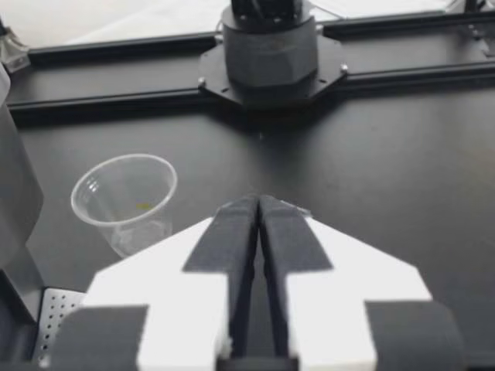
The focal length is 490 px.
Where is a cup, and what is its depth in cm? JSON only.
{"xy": [122, 196], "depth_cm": 48.7}
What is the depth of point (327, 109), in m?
0.622
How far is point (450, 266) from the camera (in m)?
0.430
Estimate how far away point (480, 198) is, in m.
0.487
